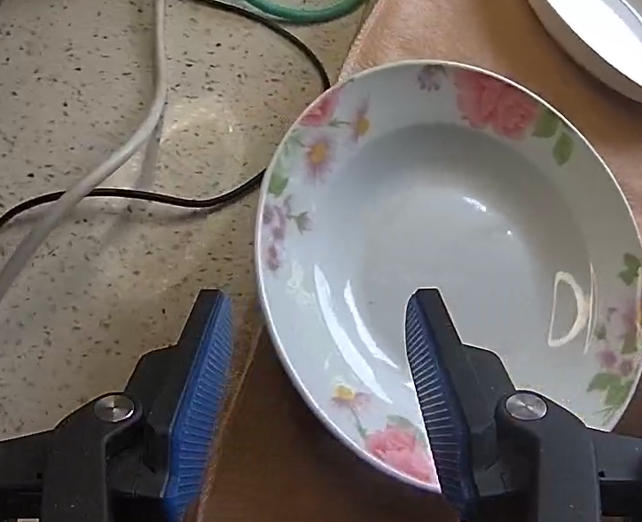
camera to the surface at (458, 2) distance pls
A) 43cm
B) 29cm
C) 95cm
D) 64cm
B
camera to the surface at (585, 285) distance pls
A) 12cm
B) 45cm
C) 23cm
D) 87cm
C
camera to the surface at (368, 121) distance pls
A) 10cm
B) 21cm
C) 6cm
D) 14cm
B
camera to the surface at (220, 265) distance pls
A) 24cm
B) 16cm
A
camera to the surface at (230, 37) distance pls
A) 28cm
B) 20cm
A
